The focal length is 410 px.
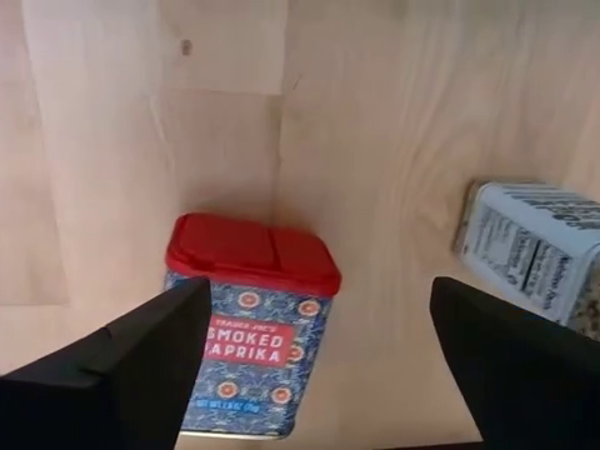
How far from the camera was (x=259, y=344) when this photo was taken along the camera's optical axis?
15.2 cm

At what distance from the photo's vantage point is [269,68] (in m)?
0.16

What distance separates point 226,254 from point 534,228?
11.3cm

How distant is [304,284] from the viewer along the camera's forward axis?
146 millimetres

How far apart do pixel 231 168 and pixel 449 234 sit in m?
0.11

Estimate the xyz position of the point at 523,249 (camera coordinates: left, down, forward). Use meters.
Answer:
(-0.084, 0.009, 0.155)

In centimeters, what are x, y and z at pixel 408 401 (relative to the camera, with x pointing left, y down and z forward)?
(-6.6, 10.8, 24.8)

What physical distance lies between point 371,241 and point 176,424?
5.37 inches

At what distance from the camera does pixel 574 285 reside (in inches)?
5.21

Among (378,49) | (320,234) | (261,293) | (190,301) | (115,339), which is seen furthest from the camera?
(320,234)

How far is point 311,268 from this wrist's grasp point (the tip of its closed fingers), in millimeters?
45

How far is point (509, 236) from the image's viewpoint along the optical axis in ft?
0.53

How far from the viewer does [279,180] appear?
181mm

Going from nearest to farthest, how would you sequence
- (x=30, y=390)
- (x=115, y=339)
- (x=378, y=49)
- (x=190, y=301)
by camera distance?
(x=30, y=390)
(x=115, y=339)
(x=190, y=301)
(x=378, y=49)

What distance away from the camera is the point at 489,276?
0.18 metres

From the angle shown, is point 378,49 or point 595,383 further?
point 378,49

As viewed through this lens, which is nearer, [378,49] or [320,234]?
[378,49]

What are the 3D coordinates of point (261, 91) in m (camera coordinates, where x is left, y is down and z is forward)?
(0.016, -0.054, 0.165)

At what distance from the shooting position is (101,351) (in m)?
0.06

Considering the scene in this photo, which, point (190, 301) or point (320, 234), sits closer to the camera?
point (190, 301)

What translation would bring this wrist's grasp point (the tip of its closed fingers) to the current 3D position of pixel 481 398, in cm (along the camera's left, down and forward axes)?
(-3.3, 1.7, -2.2)

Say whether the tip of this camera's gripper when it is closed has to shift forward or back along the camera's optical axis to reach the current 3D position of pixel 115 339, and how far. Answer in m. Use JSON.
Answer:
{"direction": "back", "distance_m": 0.041}

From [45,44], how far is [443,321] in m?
0.17

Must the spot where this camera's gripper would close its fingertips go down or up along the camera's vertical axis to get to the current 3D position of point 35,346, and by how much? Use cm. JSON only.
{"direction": "down", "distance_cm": 3.9}

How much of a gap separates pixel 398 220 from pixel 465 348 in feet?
0.36

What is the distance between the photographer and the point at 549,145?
0.648 feet

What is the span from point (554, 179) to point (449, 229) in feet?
0.19
